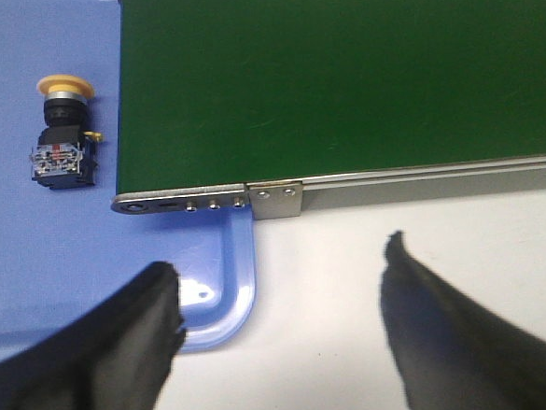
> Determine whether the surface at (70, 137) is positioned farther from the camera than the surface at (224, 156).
Yes.
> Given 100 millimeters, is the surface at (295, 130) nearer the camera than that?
No.
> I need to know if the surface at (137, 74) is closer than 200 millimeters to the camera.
No.
